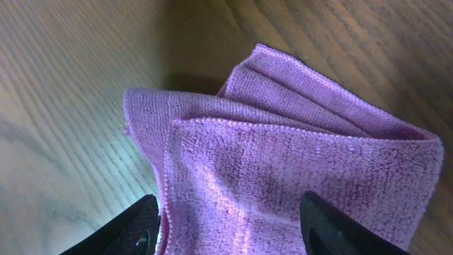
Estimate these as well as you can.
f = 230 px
For alignment with the soft lilac cloth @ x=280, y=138, what lateral step should the arm take? Roughly is fine. -> For the soft lilac cloth: 3 centimeters to the right.
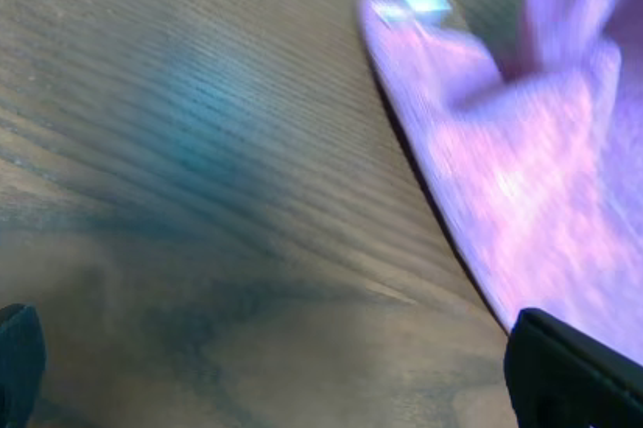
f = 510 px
For alignment with the soft lilac cloth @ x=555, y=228, what lateral step should the arm take? Roughly is fine. -> For the soft lilac cloth: 15 centimeters to the right.
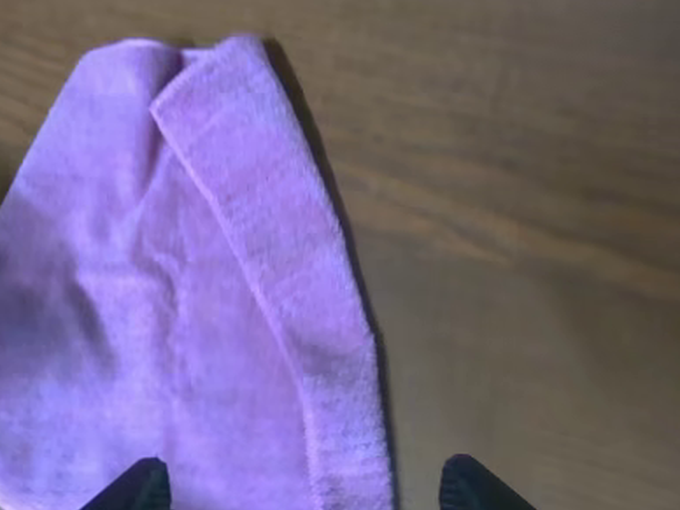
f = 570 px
For alignment with the soft lilac cloth @ x=160, y=337, what lateral step should the arm take? Roughly is fine. -> For the soft lilac cloth @ x=160, y=337: 8 centimeters to the left.
